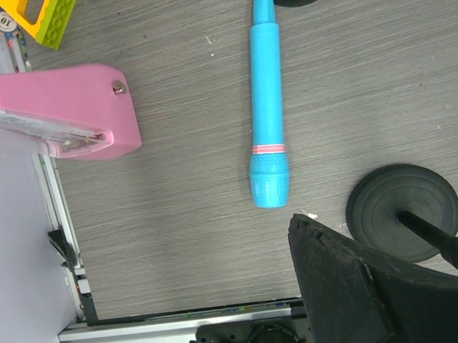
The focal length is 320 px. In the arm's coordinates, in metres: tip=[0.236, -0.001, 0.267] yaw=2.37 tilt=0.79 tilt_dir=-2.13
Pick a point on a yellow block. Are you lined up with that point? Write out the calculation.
Yellow block: pixel (36, 13)
Going straight down, the gripper lands at: (237, 172)
Offset right in the picture ≈ -0.261 m
Offset up in the picture ≈ 0.202 m
Picture right, in the arm's axes = (cos(yaw), sin(yaw)) = (cos(2.37), sin(2.37)) = (-0.717, 0.697)
Picture up, in the arm's axes = (-sin(yaw), cos(yaw)) = (-0.697, -0.717)
Move = offset right × picture right + offset up × picture up = -0.261 × (-0.717, 0.697) + 0.202 × (-0.697, -0.717) = (0.046, -0.327) m
Goal = tip + move = (0.236, -0.001) + (0.046, -0.327) = (0.282, -0.328) m
Length of the move = √(0.046² + (-0.327)²) = 0.330 m
Lined up (within 0.02 m)? 0.330 ≥ 0.02, so no
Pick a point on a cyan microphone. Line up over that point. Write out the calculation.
Cyan microphone: pixel (268, 110)
Going straight down, the gripper lands at: (237, 172)
Offset right in the picture ≈ 0.035 m
Offset up in the picture ≈ 0.072 m
Picture right, in the arm's axes = (cos(yaw), sin(yaw)) = (cos(2.37), sin(2.37)) = (-0.717, 0.697)
Picture up, in the arm's axes = (-sin(yaw), cos(yaw)) = (-0.697, -0.717)
Move = offset right × picture right + offset up × picture up = 0.035 × (-0.717, 0.697) + 0.072 × (-0.697, -0.717) = (-0.075, -0.027) m
Goal = tip + move = (0.236, -0.001) + (-0.075, -0.027) = (0.161, -0.028) m
Length of the move = √((-0.075)² + (-0.027)²) = 0.080 m
Lined up before moving (within 0.02 m)? 0.080 ≥ 0.02, so no
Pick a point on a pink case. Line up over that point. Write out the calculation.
Pink case: pixel (55, 110)
Going straight down, the gripper lands at: (237, 172)
Offset right in the picture ≈ -0.142 m
Offset up in the picture ≈ 0.063 m
Picture right, in the arm's axes = (cos(yaw), sin(yaw)) = (cos(2.37), sin(2.37)) = (-0.717, 0.697)
Picture up, in the arm's axes = (-sin(yaw), cos(yaw)) = (-0.697, -0.717)
Move = offset right × picture right + offset up × picture up = -0.142 × (-0.717, 0.697) + 0.063 × (-0.697, -0.717) = (0.058, -0.144) m
Goal = tip + move = (0.236, -0.001) + (0.058, -0.144) = (0.294, -0.145) m
Length of the move = √(0.058² + (-0.144)²) = 0.155 m
Lined up before moving (within 0.02 m)? 0.155 ≥ 0.02, so no
